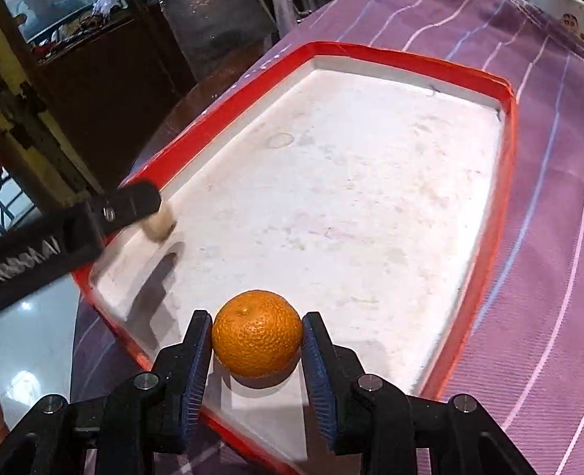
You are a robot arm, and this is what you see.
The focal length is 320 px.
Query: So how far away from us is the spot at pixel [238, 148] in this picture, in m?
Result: 0.241 m
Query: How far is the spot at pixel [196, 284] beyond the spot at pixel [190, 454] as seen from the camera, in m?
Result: 0.054 m
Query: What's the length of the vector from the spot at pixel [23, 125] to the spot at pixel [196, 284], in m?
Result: 1.094 m
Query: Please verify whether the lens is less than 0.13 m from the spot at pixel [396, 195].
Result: no
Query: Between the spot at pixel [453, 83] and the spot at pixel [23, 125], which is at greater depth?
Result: the spot at pixel [23, 125]
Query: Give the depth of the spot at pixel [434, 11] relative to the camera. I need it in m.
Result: 0.317 m
